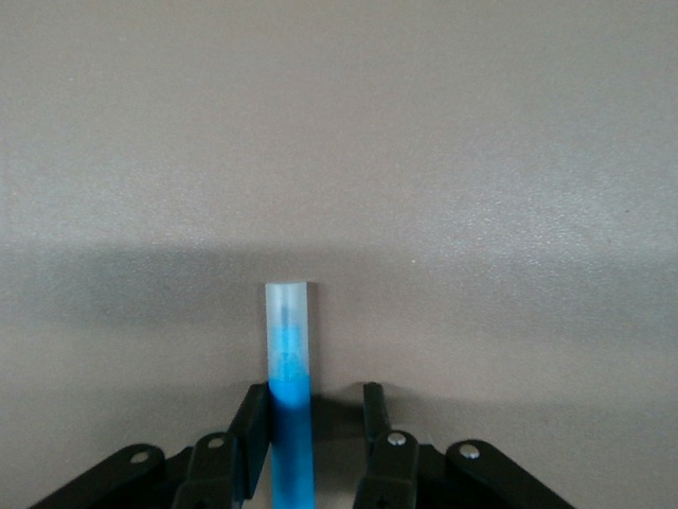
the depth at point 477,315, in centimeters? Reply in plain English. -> The range from the camera to point 477,315 is 15.2 cm.
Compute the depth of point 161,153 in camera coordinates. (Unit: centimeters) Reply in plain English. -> Seen from the camera, point 161,153 lies at a depth of 15.8 cm.
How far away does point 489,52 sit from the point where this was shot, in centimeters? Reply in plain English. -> Along the camera's viewing axis, point 489,52 is 15.1 cm out.
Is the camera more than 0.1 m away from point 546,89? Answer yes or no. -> Yes
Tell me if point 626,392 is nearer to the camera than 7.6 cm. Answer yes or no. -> No
